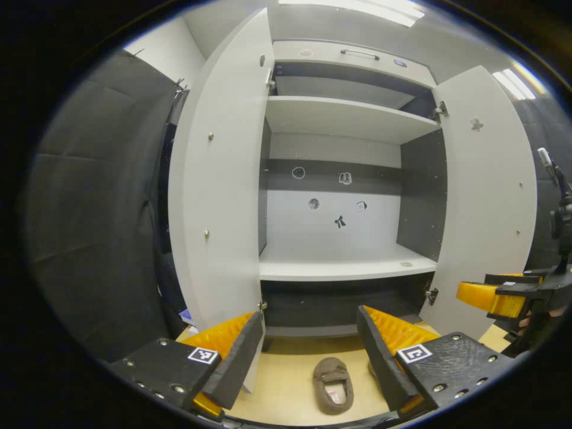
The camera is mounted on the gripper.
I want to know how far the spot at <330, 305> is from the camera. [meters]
0.49 m.
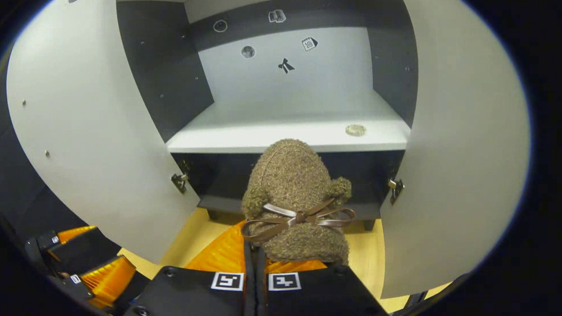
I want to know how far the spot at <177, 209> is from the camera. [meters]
0.35 m.
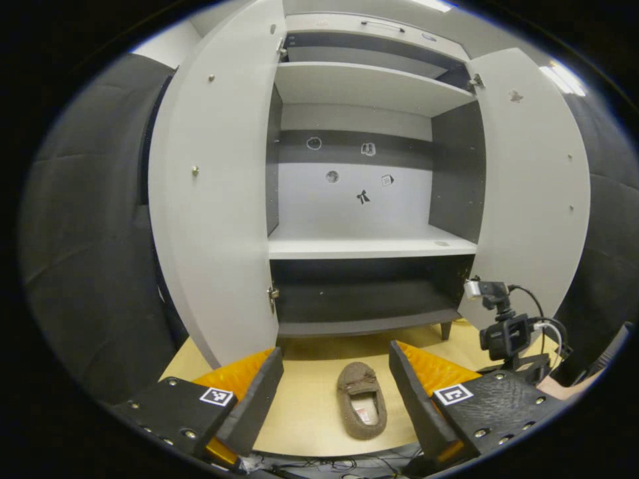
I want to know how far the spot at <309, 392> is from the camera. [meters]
0.33 m.
